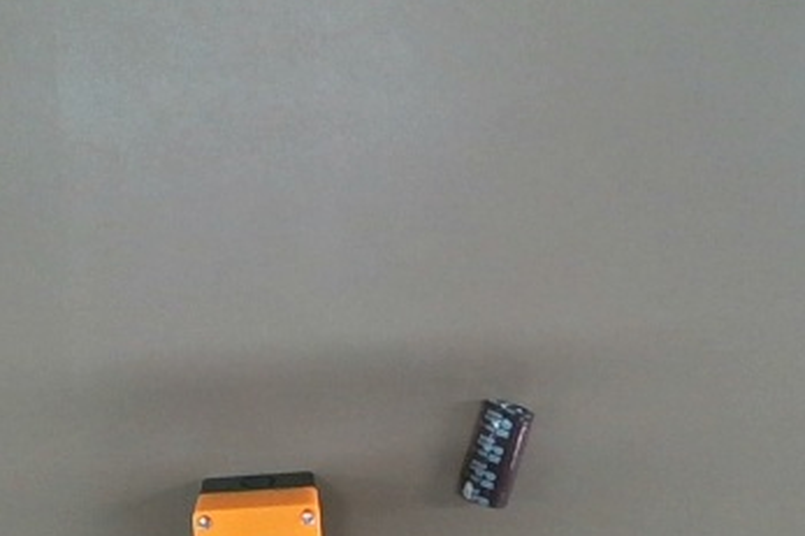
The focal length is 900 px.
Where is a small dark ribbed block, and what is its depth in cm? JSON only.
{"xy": [495, 453], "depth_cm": 54.5}
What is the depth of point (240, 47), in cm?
53.1
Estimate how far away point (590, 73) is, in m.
0.54
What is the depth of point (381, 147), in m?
0.54
